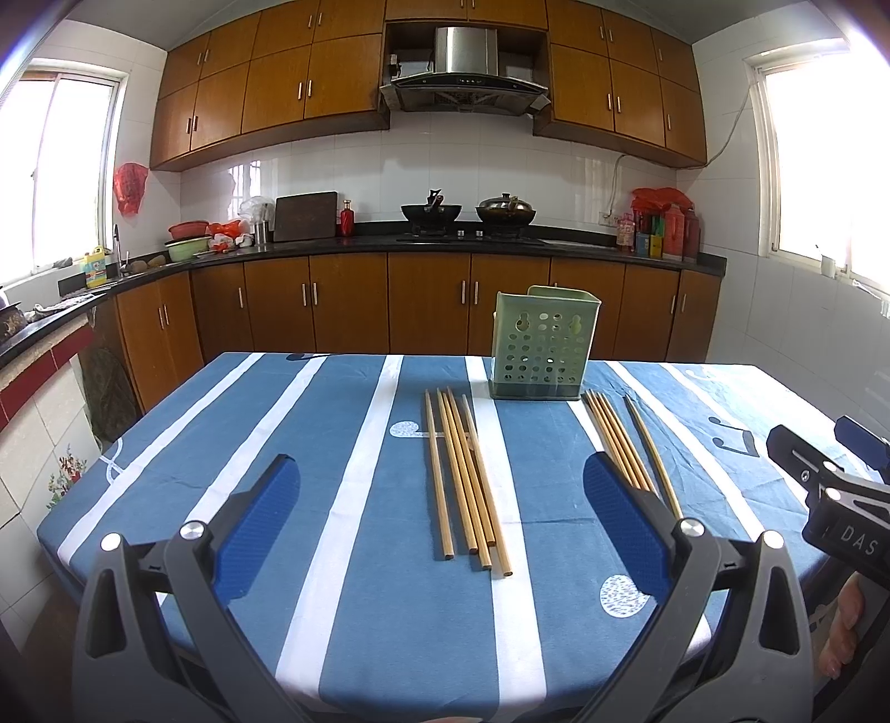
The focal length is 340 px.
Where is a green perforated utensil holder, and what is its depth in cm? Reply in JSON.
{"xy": [545, 327], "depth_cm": 41.7}
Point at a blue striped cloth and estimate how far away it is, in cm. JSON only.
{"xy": [356, 611], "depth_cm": 17.7}
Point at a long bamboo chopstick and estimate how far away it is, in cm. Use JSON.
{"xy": [443, 410], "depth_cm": 41.8}
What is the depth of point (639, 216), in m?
1.821
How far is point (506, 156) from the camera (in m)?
1.818
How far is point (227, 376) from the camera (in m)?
0.488
